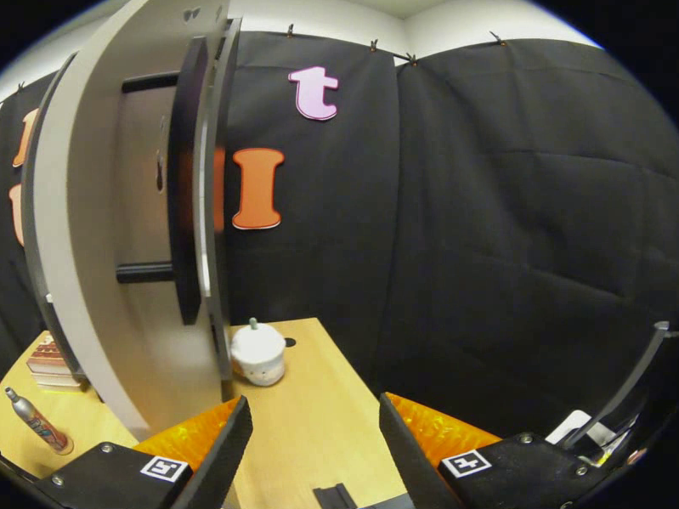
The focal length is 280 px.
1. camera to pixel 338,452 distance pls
approximately 0.15 m
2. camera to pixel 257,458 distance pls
approximately 0.14 m
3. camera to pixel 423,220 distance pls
approximately 0.33 m
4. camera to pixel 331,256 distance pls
approximately 0.34 m
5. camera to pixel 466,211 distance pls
approximately 0.28 m
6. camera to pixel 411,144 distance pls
approximately 0.33 m
